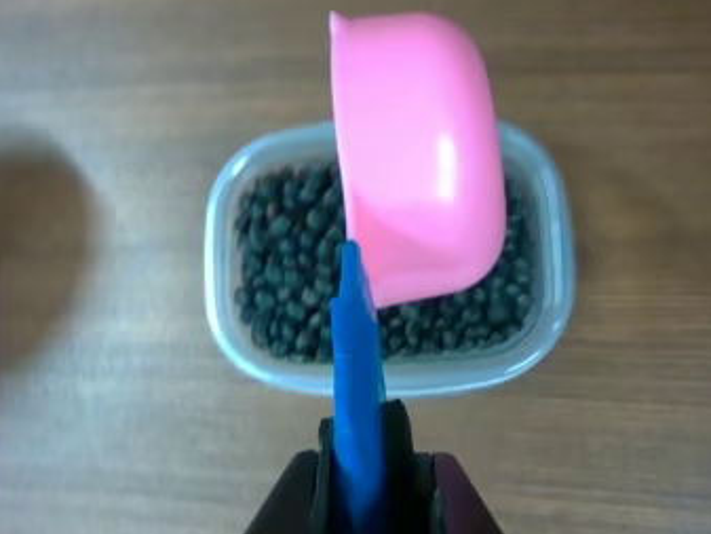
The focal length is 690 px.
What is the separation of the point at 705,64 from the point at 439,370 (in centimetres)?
21.9

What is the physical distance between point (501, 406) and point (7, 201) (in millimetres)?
311

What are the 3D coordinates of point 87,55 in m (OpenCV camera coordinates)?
(-0.162, -0.129, 0.415)

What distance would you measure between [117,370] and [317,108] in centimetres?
18.6

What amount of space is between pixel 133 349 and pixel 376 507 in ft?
1.103

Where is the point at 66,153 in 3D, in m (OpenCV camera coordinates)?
(-0.172, -0.068, 0.411)

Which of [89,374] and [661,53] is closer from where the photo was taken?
[661,53]

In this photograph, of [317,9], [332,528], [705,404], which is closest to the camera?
[332,528]

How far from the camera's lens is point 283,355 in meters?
0.311

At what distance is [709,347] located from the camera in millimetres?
336

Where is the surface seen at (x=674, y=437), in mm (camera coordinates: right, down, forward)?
(158, 84, 336)

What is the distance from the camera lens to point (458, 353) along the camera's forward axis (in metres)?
0.325

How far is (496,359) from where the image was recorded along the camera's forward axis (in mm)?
289

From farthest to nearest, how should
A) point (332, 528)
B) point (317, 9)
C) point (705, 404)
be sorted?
1. point (317, 9)
2. point (705, 404)
3. point (332, 528)

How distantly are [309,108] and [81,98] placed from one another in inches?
5.60

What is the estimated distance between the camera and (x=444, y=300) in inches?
12.69

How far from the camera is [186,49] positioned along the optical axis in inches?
15.88

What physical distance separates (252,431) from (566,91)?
24.9cm

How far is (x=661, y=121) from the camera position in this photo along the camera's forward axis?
0.351 meters

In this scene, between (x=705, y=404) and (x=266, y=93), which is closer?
(x=705, y=404)

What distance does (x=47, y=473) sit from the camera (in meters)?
0.394

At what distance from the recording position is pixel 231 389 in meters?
0.379

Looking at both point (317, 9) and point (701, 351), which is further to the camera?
point (317, 9)
